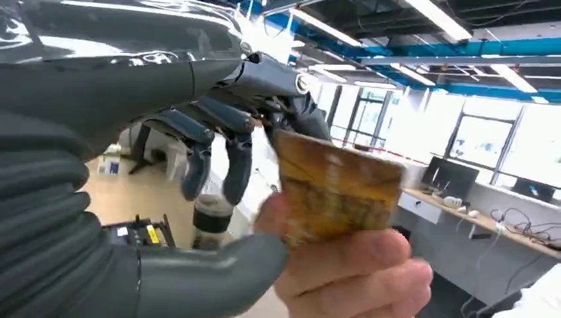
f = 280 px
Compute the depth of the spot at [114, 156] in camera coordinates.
It's roughly 102.1 cm from the lens.

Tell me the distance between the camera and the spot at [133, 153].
About 111.4 cm from the camera.

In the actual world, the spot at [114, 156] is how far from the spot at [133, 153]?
approx 9.6 cm

